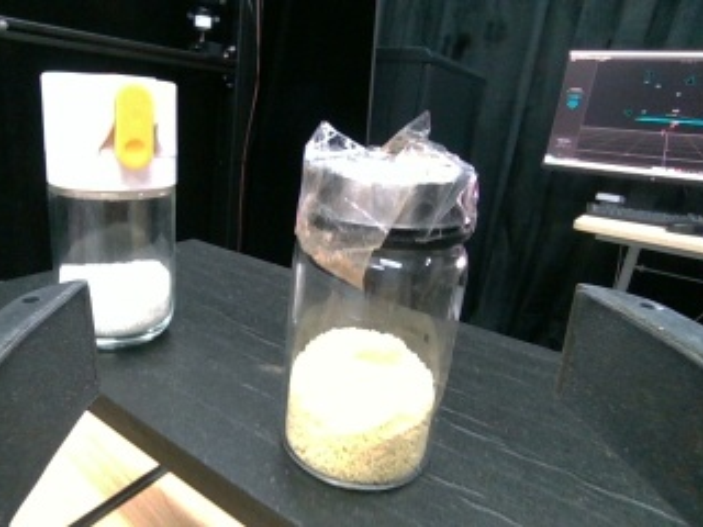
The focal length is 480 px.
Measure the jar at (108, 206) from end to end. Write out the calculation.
Actual span ≈ 12.7 cm
Edge pixels: (108, 75), (108, 348)
Apparent span = 348 − 75 = 273 px
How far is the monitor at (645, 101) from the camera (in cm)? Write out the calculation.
Actual span ≈ 35.7 cm
Edge pixels: (645, 51), (645, 176)
Apparent span = 176 − 51 = 125 px
Depth = focal length × actual span ÷ apparent span = 480 × 35.7 ÷ 125 = 137.1 cm
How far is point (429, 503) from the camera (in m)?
0.159
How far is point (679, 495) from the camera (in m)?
0.068
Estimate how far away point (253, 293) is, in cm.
33.1
